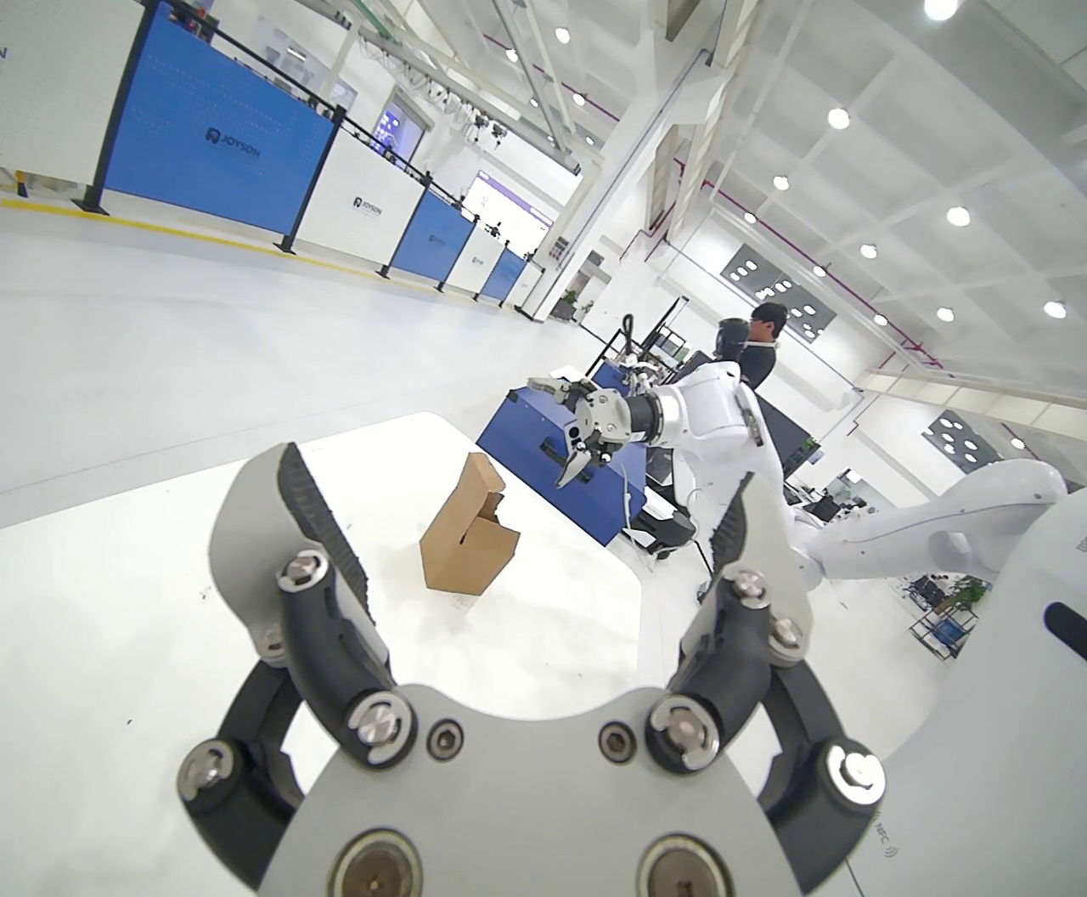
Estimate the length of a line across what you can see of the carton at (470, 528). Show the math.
True size ≈ 11.0 cm
Edge pixels: (438, 511), (514, 553)
Apparent size = sqrt((514 - 438)^2 + (553 - 511)^2) = 87 px
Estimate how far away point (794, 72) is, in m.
3.441
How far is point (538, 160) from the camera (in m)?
5.918
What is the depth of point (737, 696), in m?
0.069
